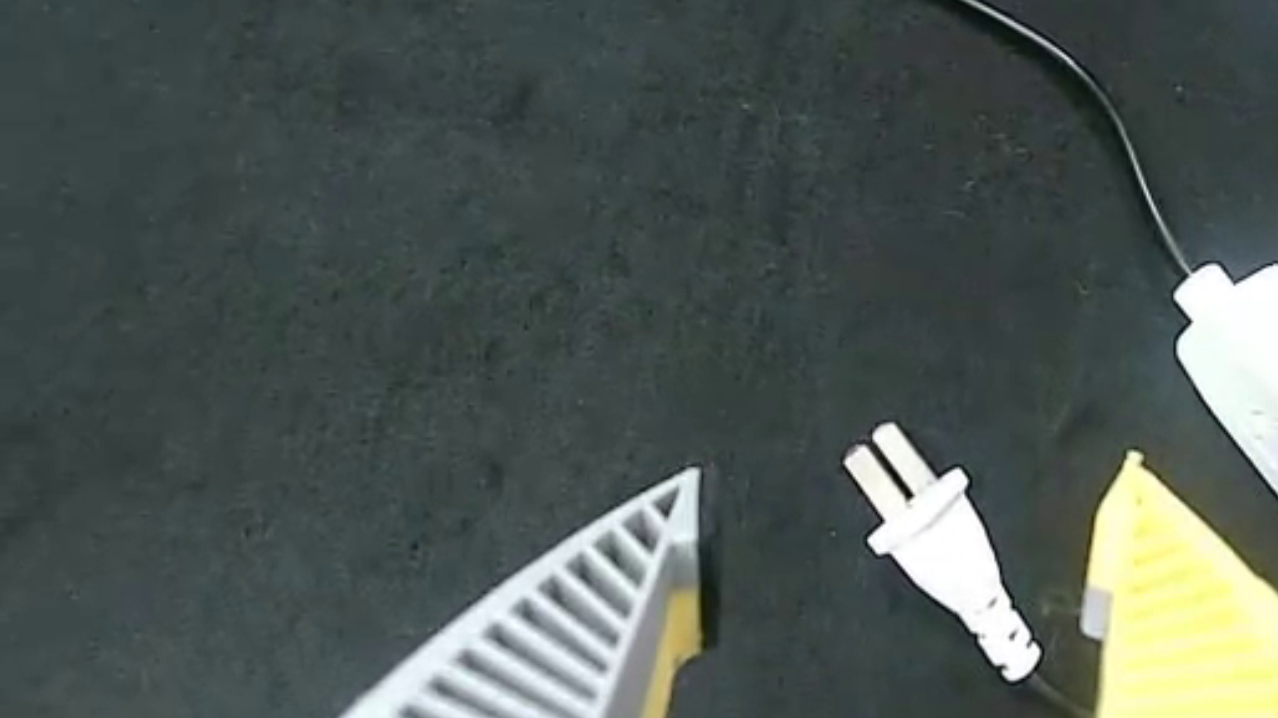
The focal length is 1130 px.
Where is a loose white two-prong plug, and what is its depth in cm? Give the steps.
Location: (938, 542)
Opposite edges: (880, 425), (972, 637)
Size in pixels = sqrt((972 - 880)^2 + (637 - 425)^2) = 231 px
Real size ≈ 4.5 cm
Distance from the camera = focal length * real size / size in pixels = 1130 * 4.5 / 231 = 22.0 cm
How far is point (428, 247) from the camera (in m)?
0.248
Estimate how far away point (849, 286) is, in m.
0.247
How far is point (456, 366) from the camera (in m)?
0.239
